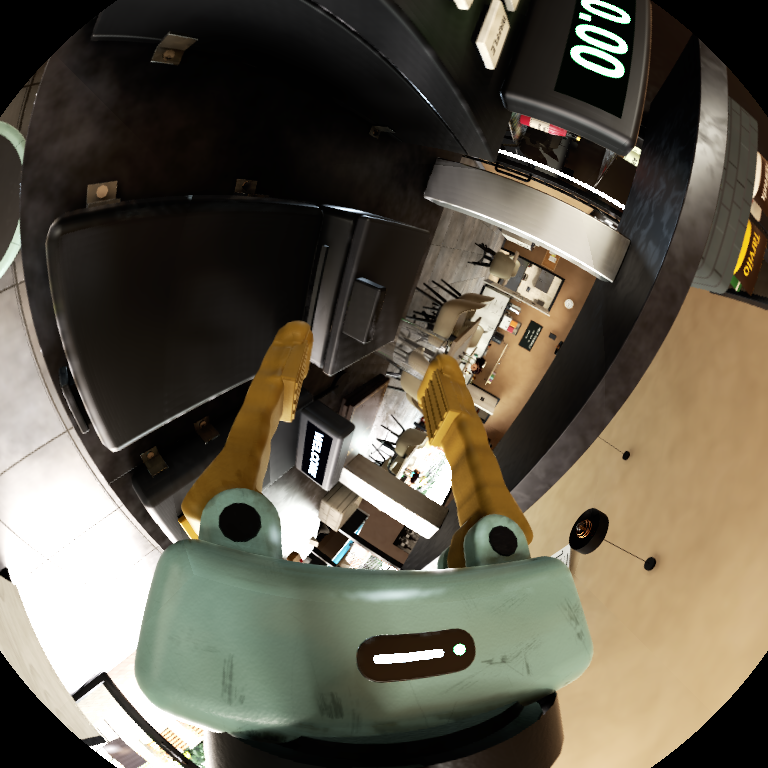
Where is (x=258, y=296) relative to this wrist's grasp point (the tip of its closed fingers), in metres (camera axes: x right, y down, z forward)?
(-0.066, -0.042, 0.012)

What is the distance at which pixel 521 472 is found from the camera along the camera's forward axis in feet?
1.060

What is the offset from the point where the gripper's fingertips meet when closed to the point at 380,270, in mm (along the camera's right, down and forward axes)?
(5, -73, 57)

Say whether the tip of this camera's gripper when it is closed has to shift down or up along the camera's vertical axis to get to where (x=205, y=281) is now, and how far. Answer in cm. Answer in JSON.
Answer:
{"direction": "up", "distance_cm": 4.1}

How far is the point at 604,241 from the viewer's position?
9.97 inches

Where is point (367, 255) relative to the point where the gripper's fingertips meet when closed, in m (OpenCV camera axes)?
(-0.003, -0.073, 0.032)

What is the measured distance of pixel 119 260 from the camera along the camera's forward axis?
0.067 meters

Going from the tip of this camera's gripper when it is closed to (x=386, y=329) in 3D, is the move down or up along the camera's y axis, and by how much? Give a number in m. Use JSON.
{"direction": "up", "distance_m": 0.042}

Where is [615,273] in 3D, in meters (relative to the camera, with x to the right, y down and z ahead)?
(0.304, -0.145, 0.262)

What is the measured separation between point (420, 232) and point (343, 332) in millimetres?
111

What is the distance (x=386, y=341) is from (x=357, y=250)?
0.412ft

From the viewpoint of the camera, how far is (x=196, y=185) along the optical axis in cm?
11.5

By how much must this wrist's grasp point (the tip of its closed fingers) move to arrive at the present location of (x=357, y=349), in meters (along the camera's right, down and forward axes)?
(-0.014, -0.019, 0.094)

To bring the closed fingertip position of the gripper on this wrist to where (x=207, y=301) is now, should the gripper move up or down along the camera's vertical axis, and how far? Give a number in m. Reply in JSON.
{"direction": "up", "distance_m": 0.032}

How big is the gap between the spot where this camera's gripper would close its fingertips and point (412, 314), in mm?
3456

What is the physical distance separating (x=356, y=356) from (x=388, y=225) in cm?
10.9

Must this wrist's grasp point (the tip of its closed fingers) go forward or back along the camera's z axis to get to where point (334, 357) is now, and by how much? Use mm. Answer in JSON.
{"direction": "forward", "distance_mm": 69}

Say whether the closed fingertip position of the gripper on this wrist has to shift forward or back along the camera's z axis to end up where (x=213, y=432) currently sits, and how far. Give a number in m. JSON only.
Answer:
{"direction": "forward", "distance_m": 0.091}

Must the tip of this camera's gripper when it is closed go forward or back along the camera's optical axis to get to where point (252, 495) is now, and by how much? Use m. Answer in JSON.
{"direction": "back", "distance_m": 0.081}

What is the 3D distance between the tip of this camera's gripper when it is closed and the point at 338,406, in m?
0.375
